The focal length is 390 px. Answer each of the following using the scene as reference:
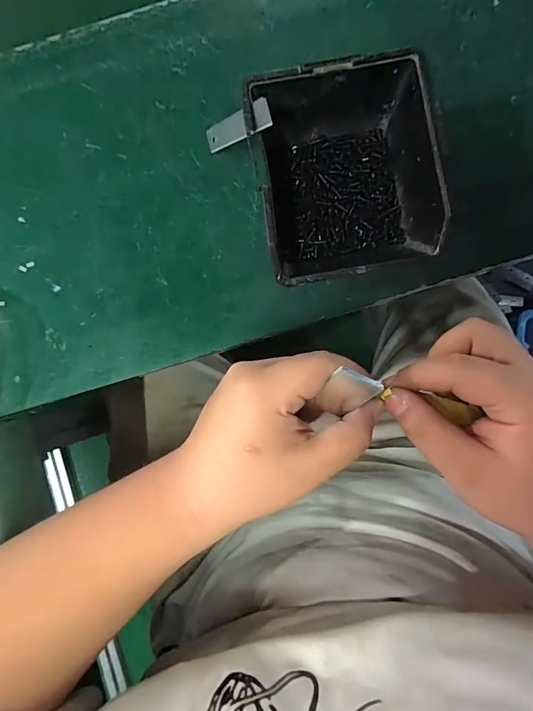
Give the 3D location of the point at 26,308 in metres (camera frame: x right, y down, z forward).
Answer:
(-0.189, -0.037, 0.309)

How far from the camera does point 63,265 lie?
0.311 meters

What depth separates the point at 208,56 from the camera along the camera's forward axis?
317mm

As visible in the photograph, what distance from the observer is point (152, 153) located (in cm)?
31.4

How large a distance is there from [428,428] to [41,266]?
0.305 m

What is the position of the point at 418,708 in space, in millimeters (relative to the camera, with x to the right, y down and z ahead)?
(70, 162, 180)

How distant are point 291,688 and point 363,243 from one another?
27.7 centimetres

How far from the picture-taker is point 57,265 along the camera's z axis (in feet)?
1.021

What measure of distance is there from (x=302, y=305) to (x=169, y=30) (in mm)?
251

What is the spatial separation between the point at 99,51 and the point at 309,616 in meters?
0.452

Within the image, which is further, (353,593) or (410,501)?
(410,501)

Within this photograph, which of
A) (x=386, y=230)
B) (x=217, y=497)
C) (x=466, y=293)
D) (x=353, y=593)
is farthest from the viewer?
(x=466, y=293)

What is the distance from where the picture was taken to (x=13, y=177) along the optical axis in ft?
1.026

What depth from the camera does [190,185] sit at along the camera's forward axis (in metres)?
0.311

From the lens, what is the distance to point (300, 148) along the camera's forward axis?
299mm

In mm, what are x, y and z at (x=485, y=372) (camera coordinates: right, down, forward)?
(108, 8, 193)

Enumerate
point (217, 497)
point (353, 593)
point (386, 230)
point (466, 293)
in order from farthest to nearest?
1. point (466, 293)
2. point (386, 230)
3. point (353, 593)
4. point (217, 497)

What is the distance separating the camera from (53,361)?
1.004 feet

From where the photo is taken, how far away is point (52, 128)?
31.6cm

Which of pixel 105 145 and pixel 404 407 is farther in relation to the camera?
pixel 105 145

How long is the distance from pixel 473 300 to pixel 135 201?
0.454 m

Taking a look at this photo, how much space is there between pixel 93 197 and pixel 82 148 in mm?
42
